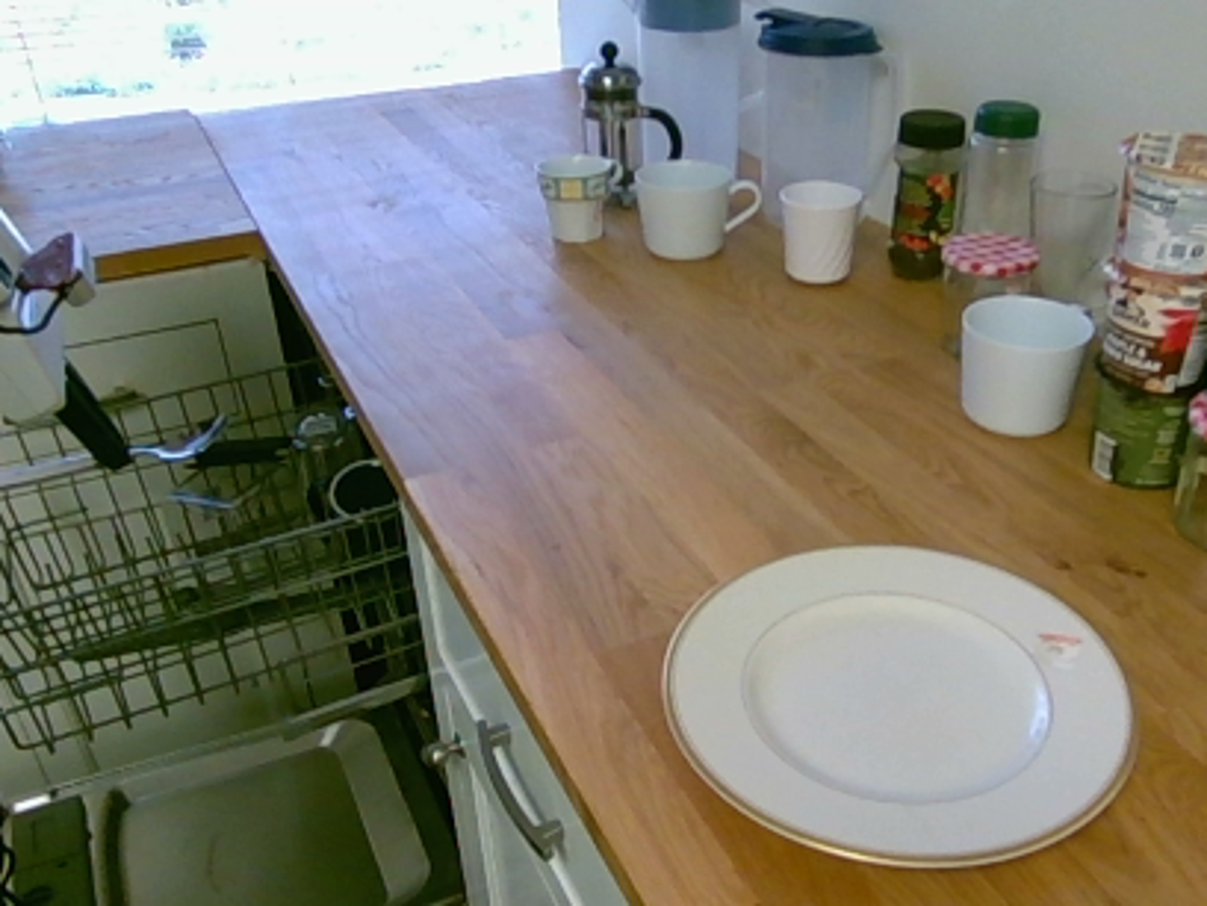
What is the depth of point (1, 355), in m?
0.783
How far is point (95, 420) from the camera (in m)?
0.911
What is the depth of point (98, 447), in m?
0.927
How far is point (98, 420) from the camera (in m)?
0.912
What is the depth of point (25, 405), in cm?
80.3
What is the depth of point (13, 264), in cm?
81.7
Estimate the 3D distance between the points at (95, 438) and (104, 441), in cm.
0.7
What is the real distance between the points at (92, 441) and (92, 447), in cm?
0.6
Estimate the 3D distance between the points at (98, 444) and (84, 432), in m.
0.016
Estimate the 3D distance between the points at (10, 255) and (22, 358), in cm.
8.6
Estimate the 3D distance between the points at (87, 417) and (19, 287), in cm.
11.4
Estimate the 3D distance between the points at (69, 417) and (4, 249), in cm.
14.4
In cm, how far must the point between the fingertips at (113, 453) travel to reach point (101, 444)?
2.1
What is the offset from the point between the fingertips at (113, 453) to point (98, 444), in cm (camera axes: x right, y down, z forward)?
-0.1, -0.6, -2.1
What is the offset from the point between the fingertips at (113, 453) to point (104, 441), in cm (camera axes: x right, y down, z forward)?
0.4, -0.9, -2.1
